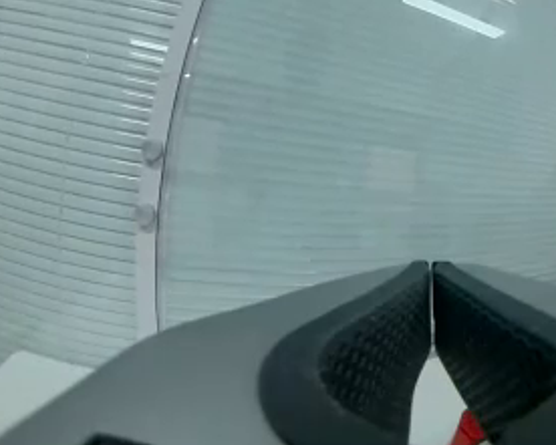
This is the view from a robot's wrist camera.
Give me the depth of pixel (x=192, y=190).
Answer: Depth: 52.9 centimeters.
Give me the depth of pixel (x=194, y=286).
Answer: Depth: 55.7 centimeters.
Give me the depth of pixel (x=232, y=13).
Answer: Depth: 47.6 centimeters.
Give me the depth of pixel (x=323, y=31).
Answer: Depth: 48.8 centimeters.
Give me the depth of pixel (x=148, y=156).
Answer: Depth: 49.2 centimeters.
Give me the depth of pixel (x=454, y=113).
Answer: Depth: 52.7 centimeters.
